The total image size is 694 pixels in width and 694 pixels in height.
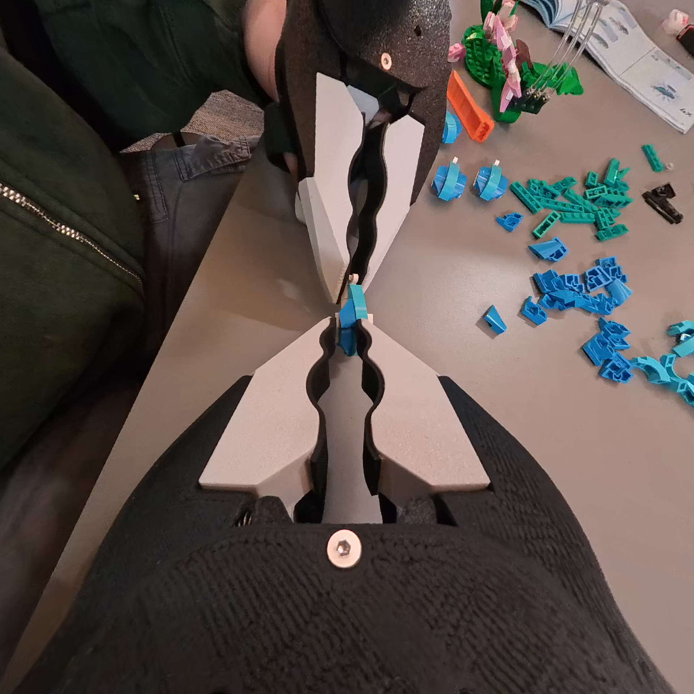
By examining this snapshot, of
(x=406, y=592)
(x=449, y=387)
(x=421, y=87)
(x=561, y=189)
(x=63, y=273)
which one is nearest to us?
(x=406, y=592)

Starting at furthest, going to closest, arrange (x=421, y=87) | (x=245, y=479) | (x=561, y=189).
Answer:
(x=561, y=189) → (x=421, y=87) → (x=245, y=479)

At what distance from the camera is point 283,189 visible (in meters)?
0.207

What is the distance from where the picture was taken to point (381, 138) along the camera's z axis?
0.146 meters

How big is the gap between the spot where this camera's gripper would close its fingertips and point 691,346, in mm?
265

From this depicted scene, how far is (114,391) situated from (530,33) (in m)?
0.571

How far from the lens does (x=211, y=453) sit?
2.79 inches

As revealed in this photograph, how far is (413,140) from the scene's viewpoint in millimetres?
155

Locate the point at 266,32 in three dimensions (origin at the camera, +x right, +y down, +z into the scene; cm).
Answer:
(-4.1, -16.1, 14.9)

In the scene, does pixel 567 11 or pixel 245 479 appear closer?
pixel 245 479

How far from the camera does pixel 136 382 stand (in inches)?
10.19

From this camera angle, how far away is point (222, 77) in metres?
0.186

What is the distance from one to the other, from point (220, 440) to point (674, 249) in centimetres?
38.8

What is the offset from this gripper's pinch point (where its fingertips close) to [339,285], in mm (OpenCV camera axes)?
(-4, -21, 8)

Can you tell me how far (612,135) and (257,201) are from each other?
36.5 cm

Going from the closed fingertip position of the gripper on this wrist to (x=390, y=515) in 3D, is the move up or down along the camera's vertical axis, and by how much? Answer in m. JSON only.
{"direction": "down", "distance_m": 0.103}

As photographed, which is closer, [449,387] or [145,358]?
[449,387]

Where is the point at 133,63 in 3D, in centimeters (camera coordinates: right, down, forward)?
(-14.2, -19.0, 19.5)

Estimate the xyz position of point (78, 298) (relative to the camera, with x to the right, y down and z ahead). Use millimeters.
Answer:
(-166, -30, 181)

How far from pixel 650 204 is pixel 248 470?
400mm

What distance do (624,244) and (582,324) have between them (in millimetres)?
101

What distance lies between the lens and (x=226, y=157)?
11.13 inches

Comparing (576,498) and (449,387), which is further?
(576,498)

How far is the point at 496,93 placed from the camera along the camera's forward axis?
27.3cm

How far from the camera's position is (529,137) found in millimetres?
273

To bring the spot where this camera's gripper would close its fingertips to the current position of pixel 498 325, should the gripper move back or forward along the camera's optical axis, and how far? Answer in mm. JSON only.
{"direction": "forward", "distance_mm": 43}

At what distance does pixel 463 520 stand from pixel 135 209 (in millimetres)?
291
